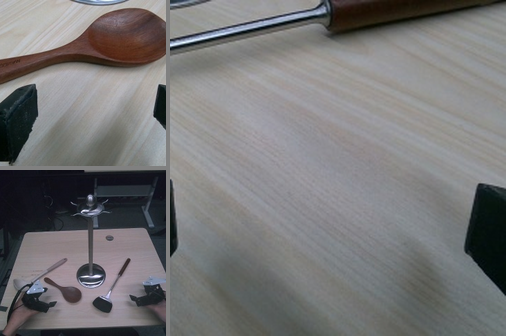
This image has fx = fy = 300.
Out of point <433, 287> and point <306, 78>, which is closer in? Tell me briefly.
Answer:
Point <433, 287>, by the look of it.
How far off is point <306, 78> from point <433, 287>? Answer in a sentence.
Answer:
They're about 4.2 inches apart.
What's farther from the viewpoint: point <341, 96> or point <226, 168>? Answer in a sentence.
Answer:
Point <341, 96> is further.
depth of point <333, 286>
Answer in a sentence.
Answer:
Point <333, 286> sits about 4.2 inches away.
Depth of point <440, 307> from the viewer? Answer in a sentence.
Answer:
It's roughly 4.2 inches from the lens.
